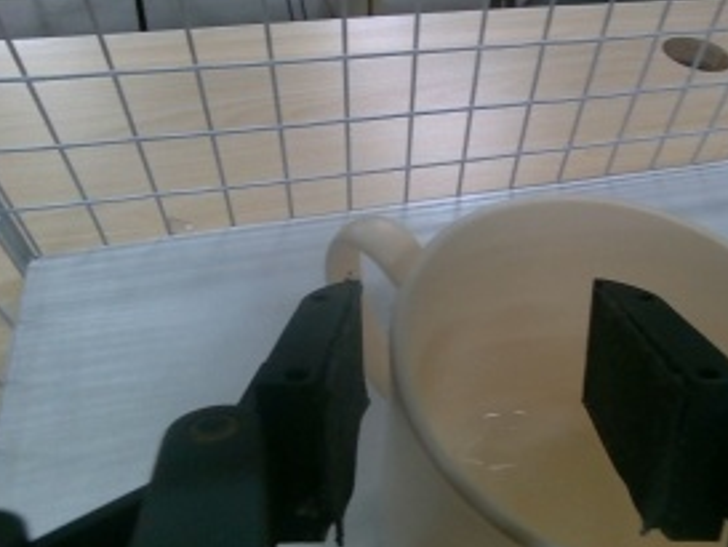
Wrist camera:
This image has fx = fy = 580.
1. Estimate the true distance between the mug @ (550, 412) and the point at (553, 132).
190 mm
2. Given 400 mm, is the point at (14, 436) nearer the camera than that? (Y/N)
Y
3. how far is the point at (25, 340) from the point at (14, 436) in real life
38 mm
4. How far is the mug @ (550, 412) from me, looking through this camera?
181 mm
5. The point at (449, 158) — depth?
299 mm
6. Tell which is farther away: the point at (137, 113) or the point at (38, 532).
the point at (137, 113)
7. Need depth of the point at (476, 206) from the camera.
260 mm
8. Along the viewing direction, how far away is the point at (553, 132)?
318 mm
